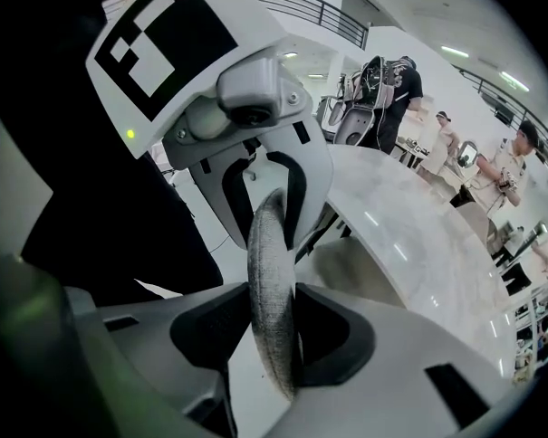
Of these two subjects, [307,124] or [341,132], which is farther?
[341,132]

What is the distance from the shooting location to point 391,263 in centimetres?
15.6

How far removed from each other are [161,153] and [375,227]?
1.908m

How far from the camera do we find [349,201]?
0.237m

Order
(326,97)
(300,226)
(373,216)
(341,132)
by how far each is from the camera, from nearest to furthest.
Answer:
(300,226) < (373,216) < (341,132) < (326,97)

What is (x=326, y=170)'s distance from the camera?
0.106m

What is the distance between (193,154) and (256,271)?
4.19 inches

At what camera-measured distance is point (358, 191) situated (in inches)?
10.39

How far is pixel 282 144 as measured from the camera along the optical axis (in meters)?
0.100

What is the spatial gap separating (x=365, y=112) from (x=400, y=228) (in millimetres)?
1247

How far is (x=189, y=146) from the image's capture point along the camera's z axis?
0.317ft

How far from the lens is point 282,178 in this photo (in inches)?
63.98

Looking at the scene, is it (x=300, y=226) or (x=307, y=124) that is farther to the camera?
(x=300, y=226)

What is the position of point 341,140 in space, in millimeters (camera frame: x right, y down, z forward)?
(628, -738, 1101)

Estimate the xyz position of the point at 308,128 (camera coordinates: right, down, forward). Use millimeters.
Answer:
(28, -74, 97)

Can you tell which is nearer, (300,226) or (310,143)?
(310,143)

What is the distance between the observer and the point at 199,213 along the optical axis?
119.0cm

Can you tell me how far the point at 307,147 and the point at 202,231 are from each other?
3.849ft

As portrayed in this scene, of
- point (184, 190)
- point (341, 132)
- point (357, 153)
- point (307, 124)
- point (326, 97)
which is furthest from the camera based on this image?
point (326, 97)

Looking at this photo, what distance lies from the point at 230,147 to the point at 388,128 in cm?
136.3

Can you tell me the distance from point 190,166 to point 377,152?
2.533 feet

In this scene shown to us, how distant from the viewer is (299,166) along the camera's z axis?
0.106m

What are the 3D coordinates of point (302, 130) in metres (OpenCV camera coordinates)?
(0.023, -0.071, 0.098)
